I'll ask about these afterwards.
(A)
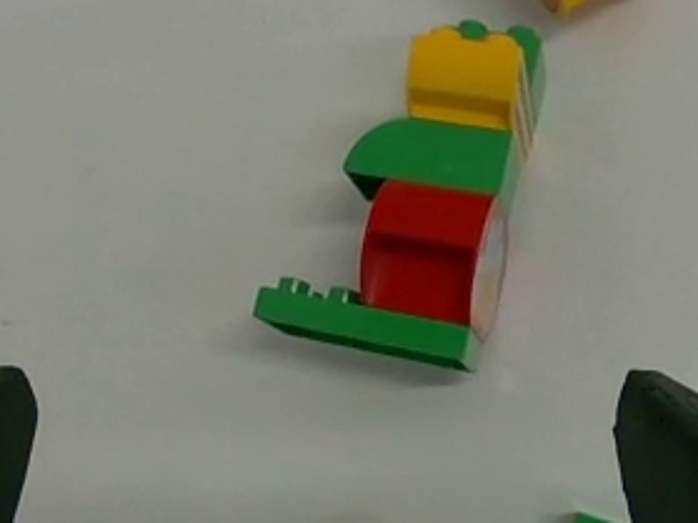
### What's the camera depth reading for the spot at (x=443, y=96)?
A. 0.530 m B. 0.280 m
B

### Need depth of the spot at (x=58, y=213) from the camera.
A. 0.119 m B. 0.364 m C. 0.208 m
B

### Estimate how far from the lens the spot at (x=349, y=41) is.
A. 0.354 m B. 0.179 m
A

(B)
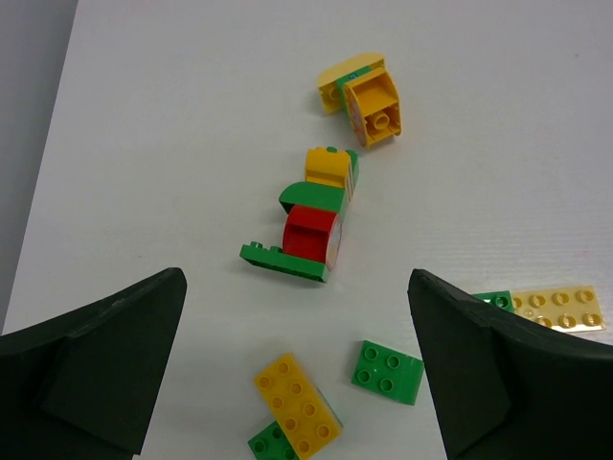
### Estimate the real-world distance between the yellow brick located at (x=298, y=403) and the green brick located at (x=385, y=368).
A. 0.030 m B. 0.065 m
B

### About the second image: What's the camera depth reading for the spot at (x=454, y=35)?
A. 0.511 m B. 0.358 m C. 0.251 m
B

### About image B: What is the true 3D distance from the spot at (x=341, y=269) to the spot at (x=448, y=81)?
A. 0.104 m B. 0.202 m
B

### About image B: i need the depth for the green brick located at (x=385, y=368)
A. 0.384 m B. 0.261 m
B

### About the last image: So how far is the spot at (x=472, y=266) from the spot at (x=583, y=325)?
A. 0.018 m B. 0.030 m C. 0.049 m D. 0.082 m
D

